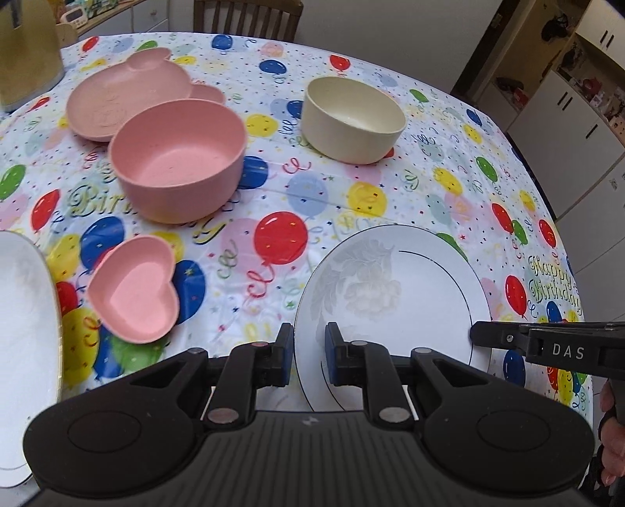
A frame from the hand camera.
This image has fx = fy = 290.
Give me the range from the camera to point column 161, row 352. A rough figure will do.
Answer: Maybe 17 centimeters.
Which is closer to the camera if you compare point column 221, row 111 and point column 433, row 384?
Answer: Point column 433, row 384, it seems.
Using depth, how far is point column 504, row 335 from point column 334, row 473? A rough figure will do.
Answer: 17 centimeters
